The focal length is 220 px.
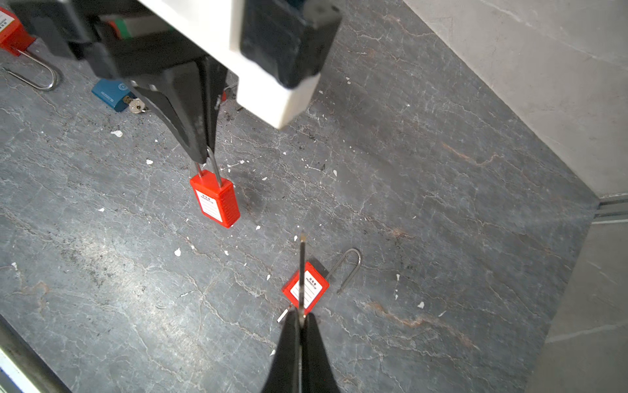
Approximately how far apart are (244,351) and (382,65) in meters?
0.446

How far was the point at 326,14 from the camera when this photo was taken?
0.277ft

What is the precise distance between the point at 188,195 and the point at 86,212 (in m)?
0.110

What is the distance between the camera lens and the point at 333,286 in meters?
0.289

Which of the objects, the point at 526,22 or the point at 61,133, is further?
the point at 526,22

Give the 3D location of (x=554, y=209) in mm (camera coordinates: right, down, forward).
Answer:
(443, 22, 385)

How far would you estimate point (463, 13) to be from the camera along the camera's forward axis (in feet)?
1.272

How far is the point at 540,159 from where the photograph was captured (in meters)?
0.402

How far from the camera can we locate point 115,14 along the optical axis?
98 millimetres

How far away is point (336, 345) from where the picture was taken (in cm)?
27.5

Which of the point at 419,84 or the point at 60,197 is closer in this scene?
the point at 60,197

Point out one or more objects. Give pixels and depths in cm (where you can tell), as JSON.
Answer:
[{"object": "red padlock", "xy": [216, 200], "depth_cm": 20.2}, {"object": "key", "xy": [302, 272]}]

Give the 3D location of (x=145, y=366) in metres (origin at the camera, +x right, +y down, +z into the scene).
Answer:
(-0.164, 0.172, 0.237)

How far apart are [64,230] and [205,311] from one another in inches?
7.05

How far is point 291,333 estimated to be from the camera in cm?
7.8

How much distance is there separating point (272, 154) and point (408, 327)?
0.939ft

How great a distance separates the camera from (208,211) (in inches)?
8.82

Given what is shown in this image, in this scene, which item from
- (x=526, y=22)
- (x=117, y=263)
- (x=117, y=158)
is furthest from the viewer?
(x=526, y=22)
